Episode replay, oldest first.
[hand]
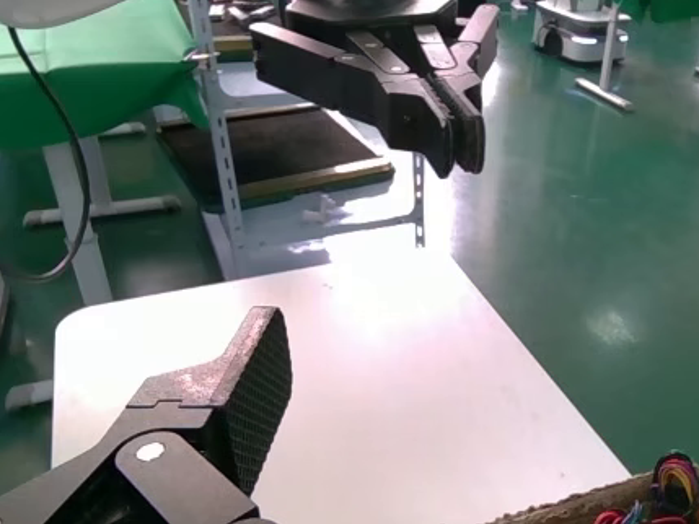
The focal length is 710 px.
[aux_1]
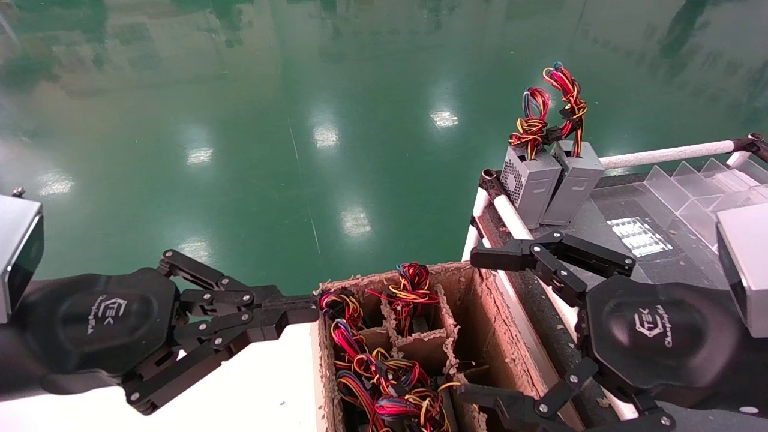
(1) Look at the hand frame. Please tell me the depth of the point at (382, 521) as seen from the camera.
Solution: 0.71 metres
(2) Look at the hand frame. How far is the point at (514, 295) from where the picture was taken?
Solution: 2.14 metres
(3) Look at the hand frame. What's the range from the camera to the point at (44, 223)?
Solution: 2.61 metres
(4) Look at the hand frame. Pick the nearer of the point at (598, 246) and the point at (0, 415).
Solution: the point at (0, 415)
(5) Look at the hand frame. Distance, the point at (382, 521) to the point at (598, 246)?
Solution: 1.85 metres
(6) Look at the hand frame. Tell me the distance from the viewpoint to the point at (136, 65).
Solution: 1.38 metres
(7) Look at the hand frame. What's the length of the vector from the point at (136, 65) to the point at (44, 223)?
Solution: 1.39 metres
